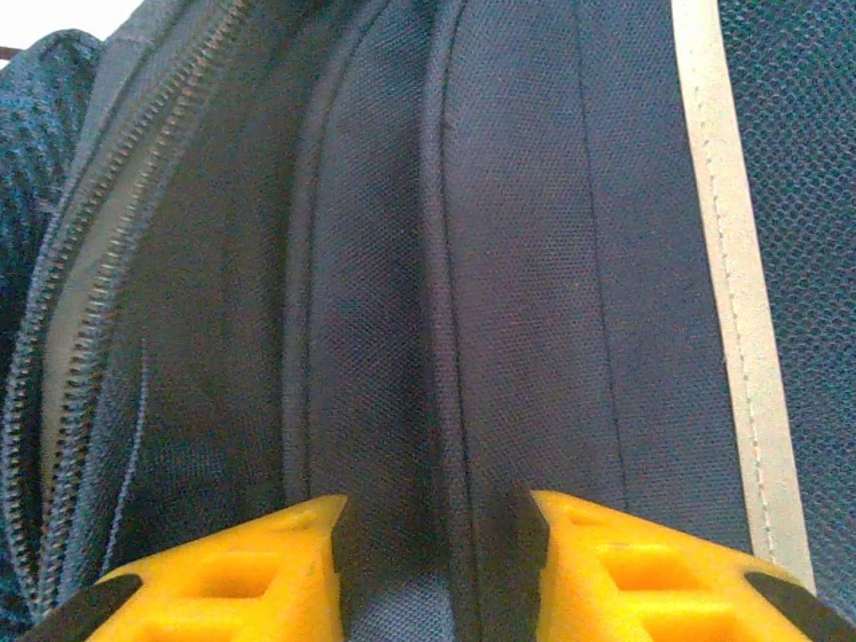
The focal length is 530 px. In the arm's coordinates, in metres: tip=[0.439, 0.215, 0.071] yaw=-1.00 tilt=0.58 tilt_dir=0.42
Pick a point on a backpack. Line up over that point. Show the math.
Backpack: pixel (415, 257)
Where the gripper would land: (439, 521)
Offset right in the picture ≈ -0.003 m
Offset up in the picture ≈ 0.048 m
Picture right, in the arm's axes = (cos(yaw), sin(yaw)) = (cos(-1.00), sin(-1.00)) = (0.540, -0.841)
Picture up, in the arm's axes = (-sin(yaw), cos(yaw)) = (0.841, 0.540)
Move = offset right * picture right + offset up * picture up = -0.003 * (0.540, -0.841) + 0.048 * (0.841, 0.540) = (0.039, 0.028) m
Target = tip + move = (0.439, 0.215) + (0.039, 0.028) = (0.478, 0.243) m
Distance to move = sqrt(0.039^2 + 0.028^2) = 0.048 m
Already lined up (within 0.02 m)? 0.048 >= 0.02, so no
